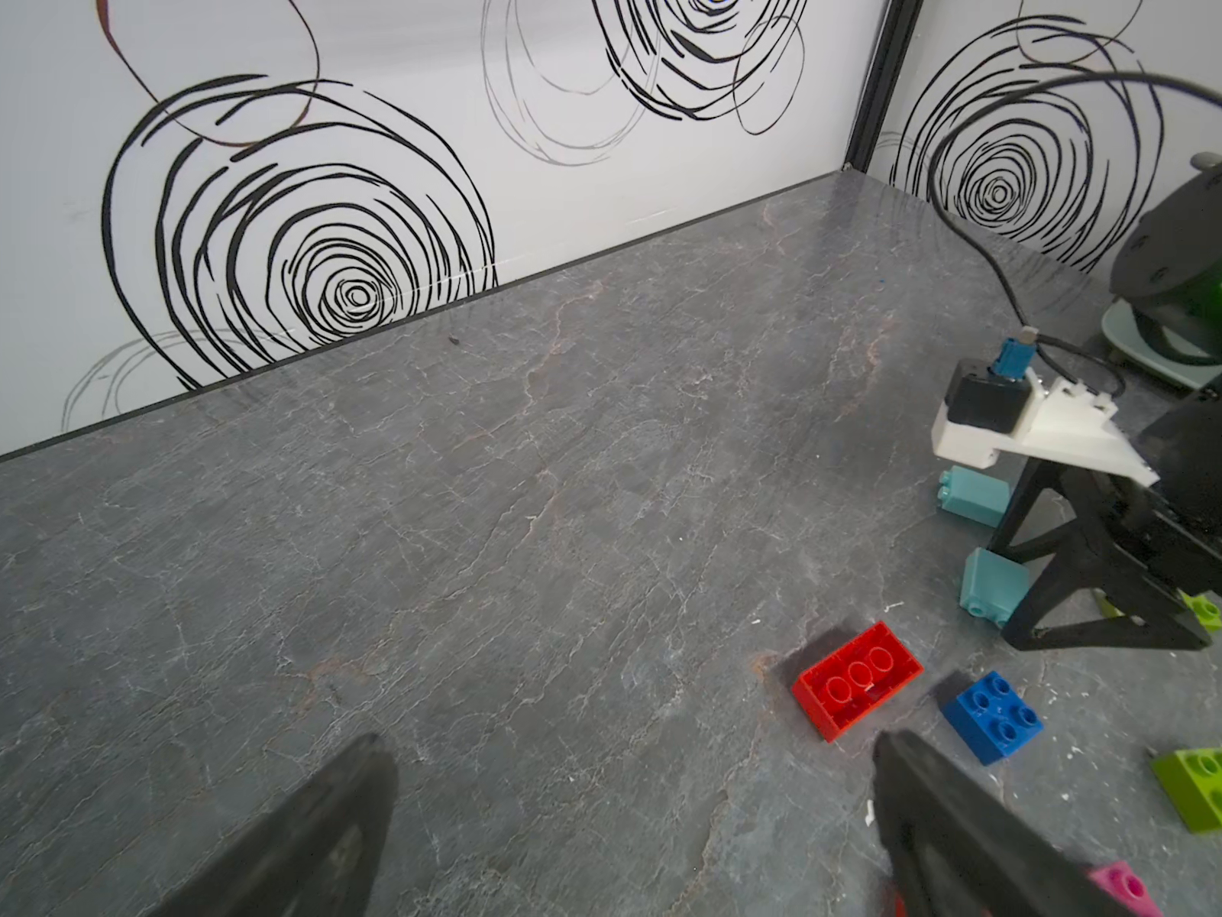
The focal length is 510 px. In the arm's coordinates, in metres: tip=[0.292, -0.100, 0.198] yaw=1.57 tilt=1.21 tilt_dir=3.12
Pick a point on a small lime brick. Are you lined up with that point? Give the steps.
Small lime brick: at (1205, 778)
Where the gripper would land if lowered vertically: (621, 880)
Offset right in the image ≈ 0.291 m
Offset up in the image ≈ 0.035 m
Image right, in the arm's axes = (cos(yaw), sin(yaw)) = (cos(1.57), sin(1.57)) = (0.001, 1.000)
Image up, in the arm's axes = (-sin(yaw), cos(yaw)) = (-1.000, 0.001)
Move = offset right × image right + offset up × image up = 0.291 × (0.001, 1.000) + 0.035 × (-1.000, 0.001) = (-0.035, 0.291) m
Goal = tip + move = (0.292, -0.100) + (-0.035, 0.291) = (0.257, 0.191) m
Distance to move = √((-0.035)² + 0.291²) = 0.293 m
Lined up (within 0.02 m)? 0.293 ≥ 0.02, so no
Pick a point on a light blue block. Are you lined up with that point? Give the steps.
Light blue block: at (997, 581)
Where the gripper would land if lowered vertically: (621, 880)
Offset right in the image ≈ 0.238 m
Offset up in the image ≈ 0.140 m
Image right, in the arm's axes = (cos(yaw), sin(yaw)) = (cos(1.57), sin(1.57)) = (0.001, 1.000)
Image up, in the arm's axes = (-sin(yaw), cos(yaw)) = (-1.000, 0.001)
Move = offset right × image right + offset up × image up = 0.238 × (0.001, 1.000) + 0.140 × (-1.000, 0.001) = (-0.140, 0.238) m
Goal = tip + move = (0.292, -0.100) + (-0.140, 0.238) = (0.152, 0.138) m
Distance to move = √((-0.140)² + 0.238²) = 0.276 m
Lined up (within 0.02 m)? 0.276 ≥ 0.02, so no
